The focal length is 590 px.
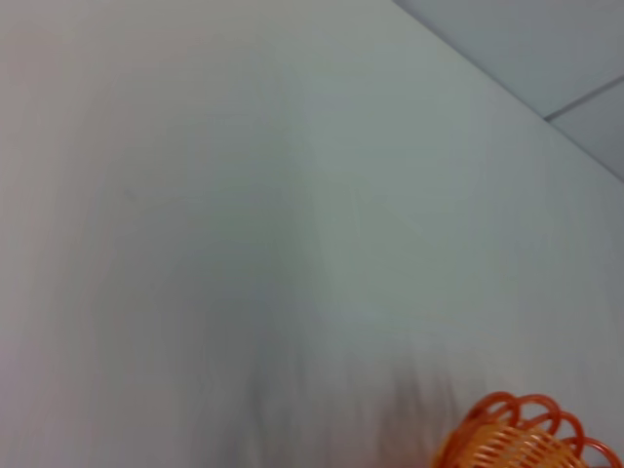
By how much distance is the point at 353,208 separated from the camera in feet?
0.90

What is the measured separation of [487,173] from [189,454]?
0.29 metres

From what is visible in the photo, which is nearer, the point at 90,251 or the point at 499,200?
the point at 90,251

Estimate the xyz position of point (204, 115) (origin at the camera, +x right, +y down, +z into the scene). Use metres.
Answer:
(-0.039, -0.047, 0.231)

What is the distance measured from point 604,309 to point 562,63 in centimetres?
18.7

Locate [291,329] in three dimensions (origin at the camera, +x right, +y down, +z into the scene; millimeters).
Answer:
(-5, 34, 218)

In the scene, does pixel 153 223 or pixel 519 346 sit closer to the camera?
pixel 153 223

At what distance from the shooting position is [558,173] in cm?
48.8

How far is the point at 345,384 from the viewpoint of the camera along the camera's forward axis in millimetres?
227

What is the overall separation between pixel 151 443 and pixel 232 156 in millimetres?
112

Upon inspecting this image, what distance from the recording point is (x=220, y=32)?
0.26 metres

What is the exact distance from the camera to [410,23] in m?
0.40

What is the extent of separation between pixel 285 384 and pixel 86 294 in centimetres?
7.5

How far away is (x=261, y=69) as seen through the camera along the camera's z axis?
0.879ft

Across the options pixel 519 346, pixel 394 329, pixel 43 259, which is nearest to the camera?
pixel 43 259

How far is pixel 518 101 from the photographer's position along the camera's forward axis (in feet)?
1.60

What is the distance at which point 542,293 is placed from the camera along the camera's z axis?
378mm

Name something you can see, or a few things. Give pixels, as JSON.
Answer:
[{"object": "basket", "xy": [522, 440]}]
